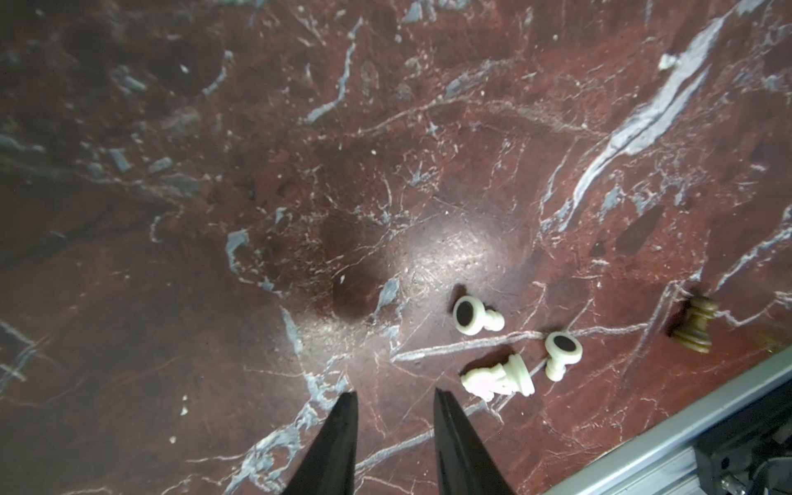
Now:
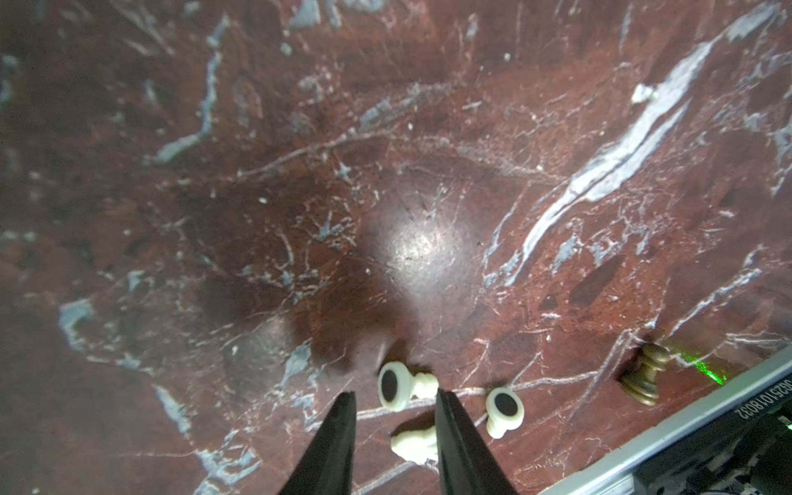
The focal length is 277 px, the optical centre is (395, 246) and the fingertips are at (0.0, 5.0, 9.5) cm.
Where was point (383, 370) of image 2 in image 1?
[457, 305]
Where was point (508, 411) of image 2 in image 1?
[568, 348]
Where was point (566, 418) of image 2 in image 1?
[621, 373]
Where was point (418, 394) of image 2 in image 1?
[488, 326]
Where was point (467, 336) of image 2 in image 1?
[527, 278]
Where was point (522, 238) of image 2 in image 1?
[572, 187]
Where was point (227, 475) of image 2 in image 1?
[324, 400]
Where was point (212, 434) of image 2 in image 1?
[317, 357]
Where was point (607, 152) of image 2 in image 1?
[641, 112]
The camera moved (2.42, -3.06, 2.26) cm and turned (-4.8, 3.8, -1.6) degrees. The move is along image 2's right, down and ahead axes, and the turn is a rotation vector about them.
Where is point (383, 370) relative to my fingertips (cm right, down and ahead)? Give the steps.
Match in image 1: (457, 305)
Lens distortion: small
Without the rotation = (457, 305) rotated by (4.8, -3.8, 1.6) degrees = (436, 282)
Disparity in y = 282 - 370 = -88 px
Pixels from centre = 282 - 246 = 36 px
Depth = (focal length * move down - pixels from centre * move ahead) / disparity = (277 * (-3.06) - 36 * 2.26) / (-88) = (-847.62 - 81.36) / (-88) = -928.98 / (-88) = 10.6 cm
Right of the camera ≈ -0.5 cm
Down from the camera ≈ 4.5 cm
From the fingertips = (right, down, depth) - fingertips = (-0.5, 4.5, 10.6) - (0.0, 5.0, 9.5) = (-0.5, -0.5, 1.1) cm
Between the fingers? maybe
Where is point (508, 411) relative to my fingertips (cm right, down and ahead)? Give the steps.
Match in image 1: (568, 348)
Lens distortion: small
Without the rotation = (568, 348) rotated by (4.8, -3.8, 1.6) degrees = (537, 323)
Disparity in y = 323 - 411 = -88 px
Pixels from centre = 323 - 246 = 77 px
Depth = (focal length * move down - pixels from centre * move ahead) / disparity = (277 * (-3.06) - 77 * 2.26) / (-88) = (-847.62 - 174.02) / (-88) = -1021.64 / (-88) = 11.6 cm
Right of the camera ≈ 4.8 cm
Down from the camera ≈ 6.5 cm
From the fingertips = (right, down, depth) - fingertips = (4.8, 6.5, 11.6) - (0.0, 5.0, 9.5) = (4.8, 1.5, 2.1) cm
Between the fingers? no
